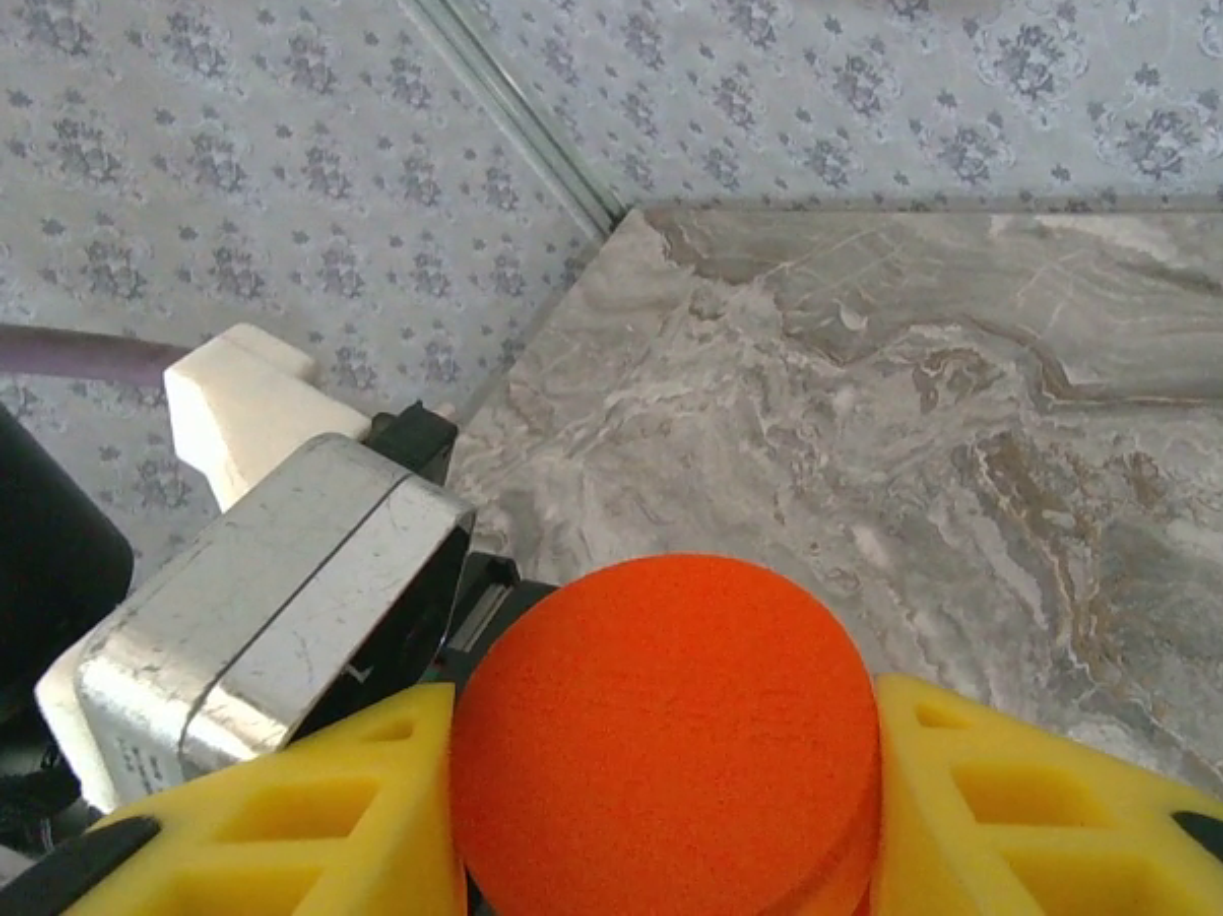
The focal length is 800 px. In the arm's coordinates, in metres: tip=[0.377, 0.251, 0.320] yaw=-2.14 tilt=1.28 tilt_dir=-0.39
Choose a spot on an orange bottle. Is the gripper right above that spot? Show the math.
Orange bottle: at (671, 736)
Going straight down, the gripper lands at: (661, 729)
Offset right in the picture ≈ 0.009 m
Offset up in the picture ≈ -0.007 m
Picture right, in the arm's axes = (cos(yaw), sin(yaw)) = (cos(-2.14), sin(-2.14)) = (-0.539, -0.842)
Picture up, in the arm's axes = (-sin(yaw), cos(yaw)) = (0.842, -0.539)
Move = offset right × picture right + offset up × picture up = 0.009 × (-0.539, -0.842) + (-0.007) × (0.842, -0.539) = (-0.011, -0.004) m
Goal = tip + move = (0.377, 0.251) + (-0.011, -0.004) = (0.366, 0.247) m
Length of the move = √((-0.011)² + (-0.004)²) = 0.012 m
Lined up (within 0.02 m)? 0.012 < 0.02, so yes
